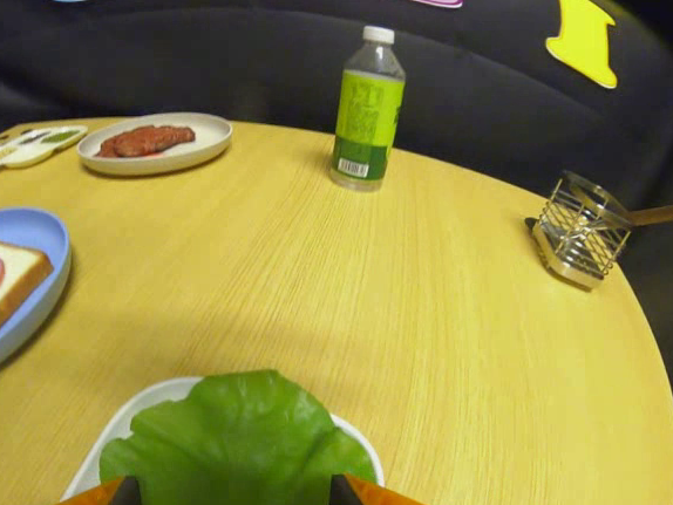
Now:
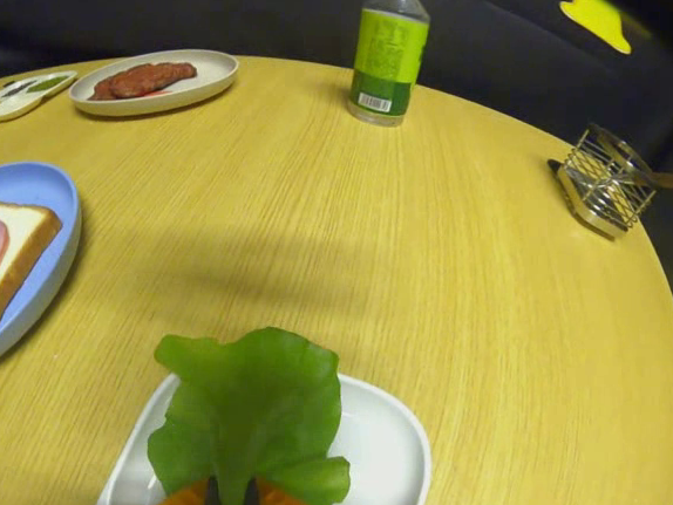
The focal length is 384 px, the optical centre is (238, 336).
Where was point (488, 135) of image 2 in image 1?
[465, 198]
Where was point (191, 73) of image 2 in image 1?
[189, 137]
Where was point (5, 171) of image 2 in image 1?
[10, 214]
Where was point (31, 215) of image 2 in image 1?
[26, 256]
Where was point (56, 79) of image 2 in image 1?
[68, 132]
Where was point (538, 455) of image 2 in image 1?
[502, 499]
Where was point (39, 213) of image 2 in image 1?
[34, 256]
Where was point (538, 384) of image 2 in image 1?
[501, 430]
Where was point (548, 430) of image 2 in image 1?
[512, 475]
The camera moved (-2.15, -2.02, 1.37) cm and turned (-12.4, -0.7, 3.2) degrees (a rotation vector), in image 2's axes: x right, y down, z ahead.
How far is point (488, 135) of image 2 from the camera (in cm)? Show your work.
In image 1: (465, 198)
Lens distortion: too large to triangulate
Depth by eye ≈ 32.2 cm
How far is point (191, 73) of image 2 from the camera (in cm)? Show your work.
In image 1: (189, 137)
Lens distortion: too large to triangulate
Depth by eye ≈ 37.1 cm
